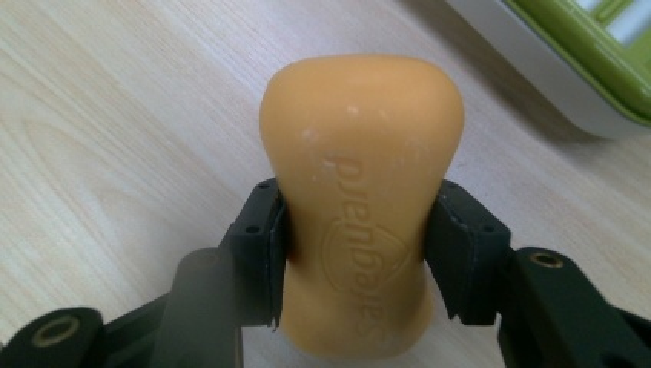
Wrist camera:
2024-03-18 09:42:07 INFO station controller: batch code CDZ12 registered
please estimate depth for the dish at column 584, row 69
9.4 centimeters.
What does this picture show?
A black two-fingered gripper is holding an orange-yellow bar of soap above a light wood-grain surface, with part of a green and white object in the corner.
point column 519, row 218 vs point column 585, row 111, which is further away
Point column 519, row 218 is farther.
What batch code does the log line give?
CDZ12
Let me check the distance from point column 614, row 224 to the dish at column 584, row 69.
The distance is about 6.4 centimeters.
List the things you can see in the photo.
Bar of soap, black gripper, green and white soap dish, wood-grain surface
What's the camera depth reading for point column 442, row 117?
About 7.2 centimeters.
